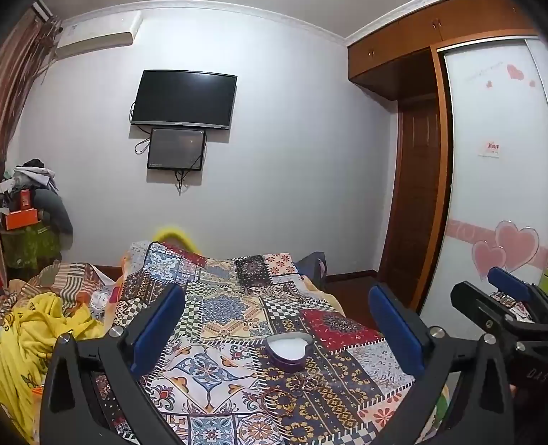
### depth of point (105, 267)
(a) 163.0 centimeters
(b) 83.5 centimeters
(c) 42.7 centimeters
b

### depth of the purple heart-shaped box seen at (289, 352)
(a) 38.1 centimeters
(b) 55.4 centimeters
a

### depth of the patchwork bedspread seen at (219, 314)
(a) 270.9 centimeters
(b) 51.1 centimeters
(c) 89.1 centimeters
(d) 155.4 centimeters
b

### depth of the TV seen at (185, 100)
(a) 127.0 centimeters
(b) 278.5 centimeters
a

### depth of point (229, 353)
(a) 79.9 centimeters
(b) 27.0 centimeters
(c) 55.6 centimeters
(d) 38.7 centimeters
d

